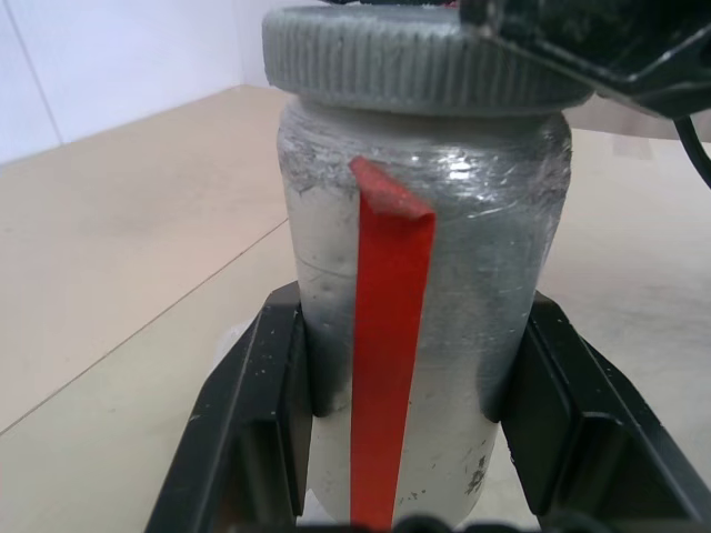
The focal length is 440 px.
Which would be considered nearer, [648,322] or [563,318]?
[563,318]

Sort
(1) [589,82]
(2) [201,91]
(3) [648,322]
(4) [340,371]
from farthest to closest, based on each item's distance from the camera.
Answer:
1. (2) [201,91]
2. (3) [648,322]
3. (4) [340,371]
4. (1) [589,82]

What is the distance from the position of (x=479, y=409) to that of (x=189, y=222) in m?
0.339

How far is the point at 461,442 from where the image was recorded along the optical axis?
0.079m

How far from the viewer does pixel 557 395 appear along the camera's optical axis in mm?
63

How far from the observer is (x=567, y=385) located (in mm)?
62

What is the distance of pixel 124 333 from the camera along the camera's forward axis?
26.0 cm

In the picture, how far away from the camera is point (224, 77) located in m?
0.752

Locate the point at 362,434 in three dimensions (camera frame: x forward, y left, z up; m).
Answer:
(0.074, -0.001, -0.028)

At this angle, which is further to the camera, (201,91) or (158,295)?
(201,91)

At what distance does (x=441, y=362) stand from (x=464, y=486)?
1.60 inches

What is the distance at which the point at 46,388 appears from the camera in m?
0.226

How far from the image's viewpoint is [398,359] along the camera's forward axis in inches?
2.54

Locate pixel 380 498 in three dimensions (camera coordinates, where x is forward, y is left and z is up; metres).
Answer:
(0.083, -0.005, -0.044)

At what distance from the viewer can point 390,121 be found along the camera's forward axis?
55 mm

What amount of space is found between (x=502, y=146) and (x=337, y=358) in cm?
4.1

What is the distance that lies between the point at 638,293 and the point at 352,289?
0.968ft

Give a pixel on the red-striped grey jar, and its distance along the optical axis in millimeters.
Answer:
[423,321], 62 millimeters
